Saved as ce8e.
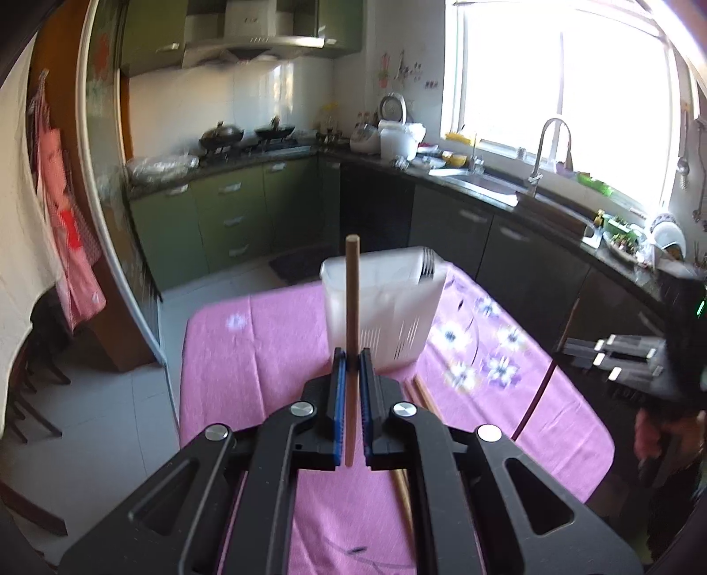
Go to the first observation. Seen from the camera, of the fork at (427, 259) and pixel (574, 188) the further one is pixel (574, 188).
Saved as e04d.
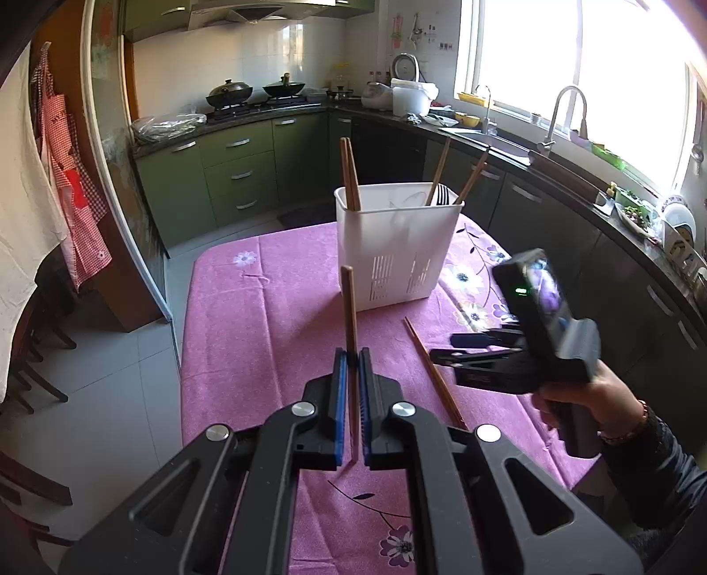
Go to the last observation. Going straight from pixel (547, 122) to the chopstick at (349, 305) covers 1626 millimetres.
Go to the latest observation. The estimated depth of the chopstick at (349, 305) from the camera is 121 millimetres.
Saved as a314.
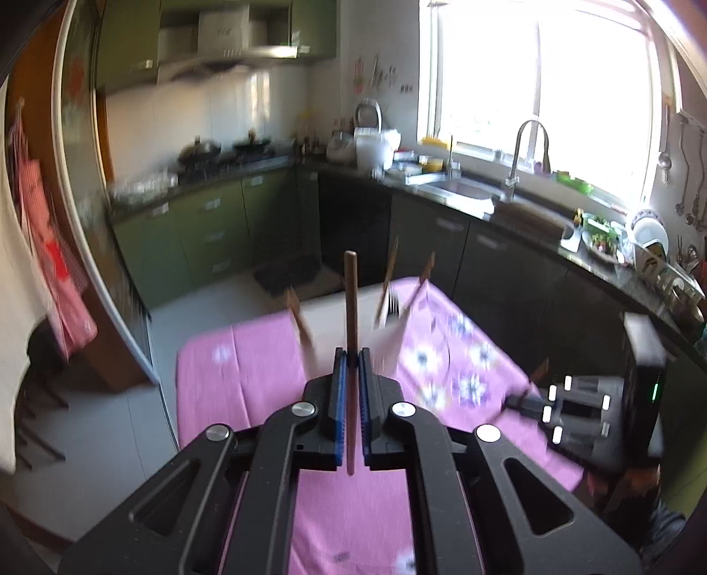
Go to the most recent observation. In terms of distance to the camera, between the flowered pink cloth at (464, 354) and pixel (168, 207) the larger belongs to pixel (168, 207).
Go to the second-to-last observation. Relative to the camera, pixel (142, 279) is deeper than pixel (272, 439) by 929 millimetres.
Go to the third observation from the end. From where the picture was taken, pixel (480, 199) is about 887 millimetres away.
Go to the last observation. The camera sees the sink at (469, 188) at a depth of 1222 millimetres.
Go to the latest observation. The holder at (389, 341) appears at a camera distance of 348 millimetres.
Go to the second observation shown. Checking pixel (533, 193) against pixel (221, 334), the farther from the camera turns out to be pixel (533, 193).
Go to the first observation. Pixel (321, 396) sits 90 millimetres from the camera.
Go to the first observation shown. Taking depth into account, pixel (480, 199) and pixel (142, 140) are 2155 millimetres apart.
